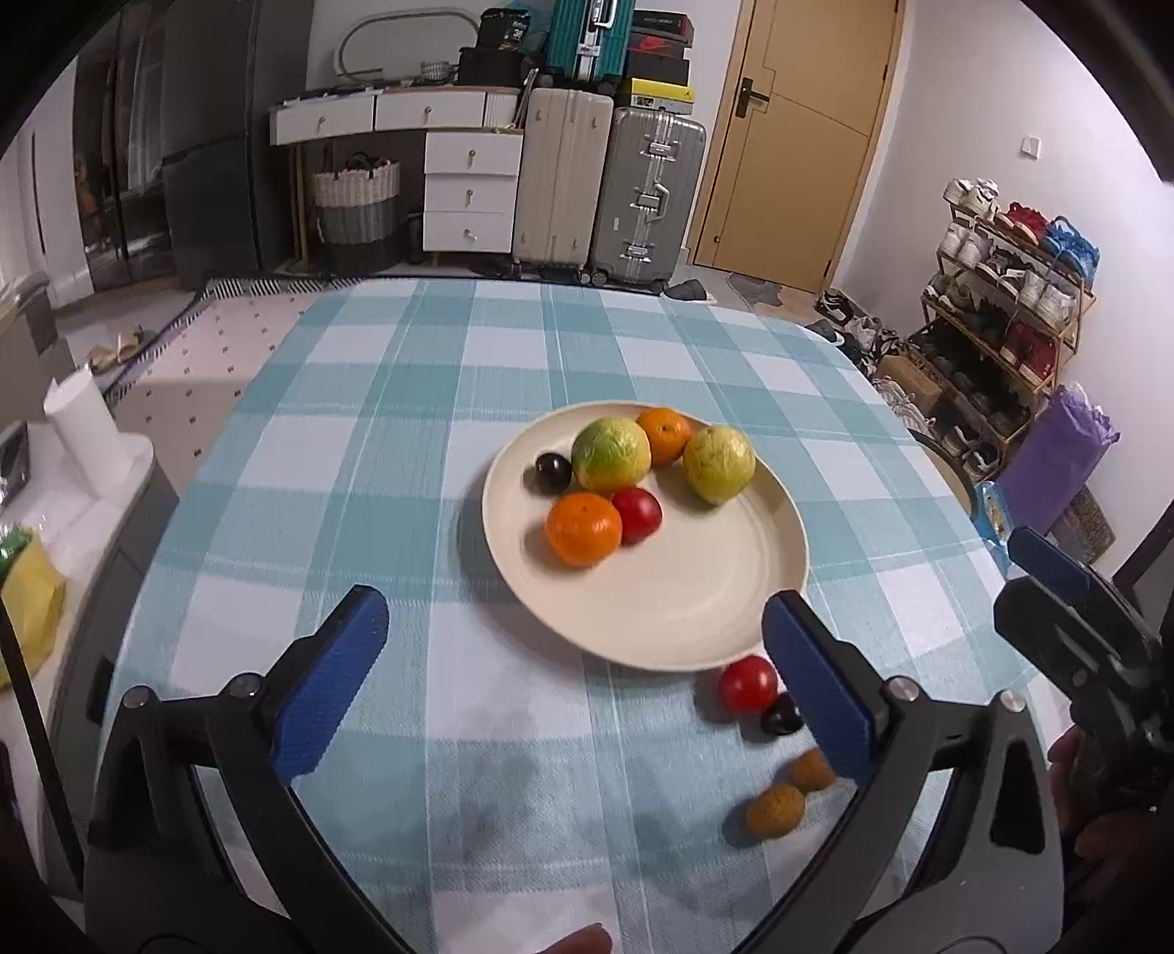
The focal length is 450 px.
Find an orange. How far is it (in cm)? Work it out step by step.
Position in the image: (585, 528)
Edges: (552, 548), (614, 506)
Size in pixels = sqrt((614 - 552)^2 + (548 - 506)^2) = 75 px
Actual size: about 3.9 cm
Depth = focal length * actual size / size in pixels = 450 * 3.9 / 75 = 23.4 cm
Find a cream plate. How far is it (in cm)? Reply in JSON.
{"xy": [679, 601], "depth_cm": 23.7}
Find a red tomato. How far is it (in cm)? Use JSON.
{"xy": [748, 687], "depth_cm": 18.0}
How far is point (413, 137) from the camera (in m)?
1.348
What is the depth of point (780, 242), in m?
2.041
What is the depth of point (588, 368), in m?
0.399
